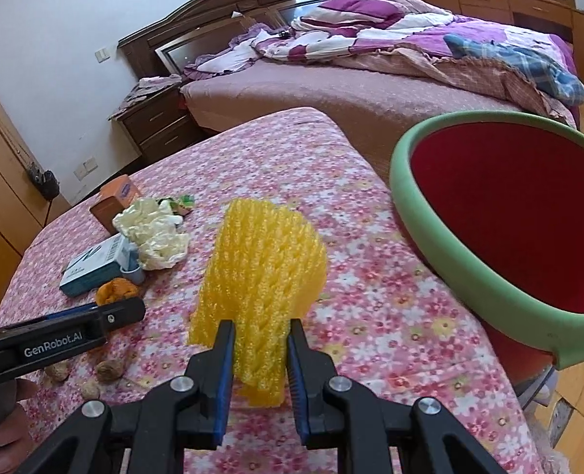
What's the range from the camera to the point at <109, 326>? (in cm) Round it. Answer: 16 cm
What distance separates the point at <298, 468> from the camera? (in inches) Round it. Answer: 4 in
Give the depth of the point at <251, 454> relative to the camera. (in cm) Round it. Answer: 12 cm
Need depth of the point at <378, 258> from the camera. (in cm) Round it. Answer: 18 cm
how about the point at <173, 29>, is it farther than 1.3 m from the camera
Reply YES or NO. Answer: YES
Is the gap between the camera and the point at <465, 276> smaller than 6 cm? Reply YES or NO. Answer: NO
